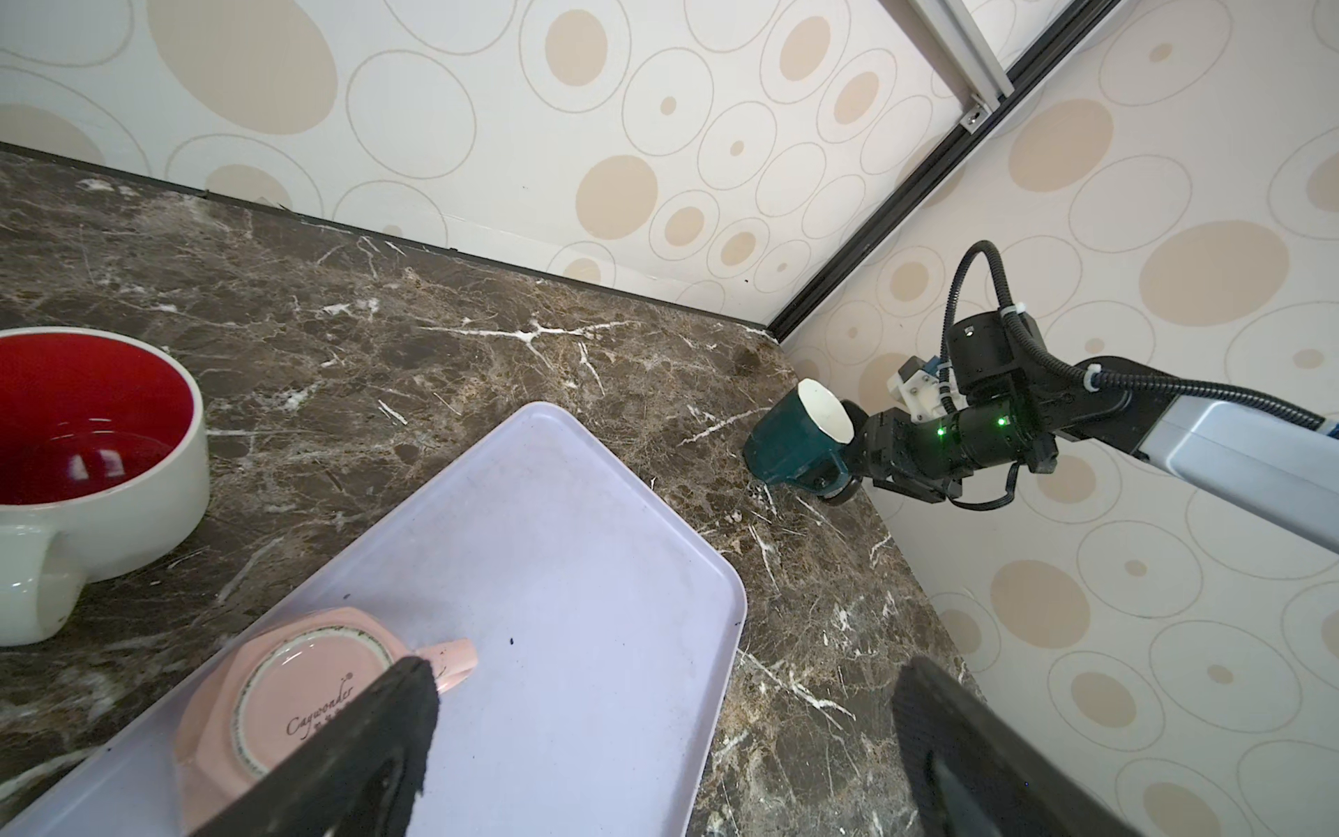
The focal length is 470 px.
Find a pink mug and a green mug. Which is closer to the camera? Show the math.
Pink mug: at (295, 675), depth ~ 16.2 cm
Green mug: at (802, 434), depth ~ 50.9 cm
Comparison: 16.2 < 50.9
Answer: pink mug
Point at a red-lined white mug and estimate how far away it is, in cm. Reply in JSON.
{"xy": [146, 489], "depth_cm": 19.7}
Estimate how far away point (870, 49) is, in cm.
53.1
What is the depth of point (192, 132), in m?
0.366
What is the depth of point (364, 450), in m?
0.331
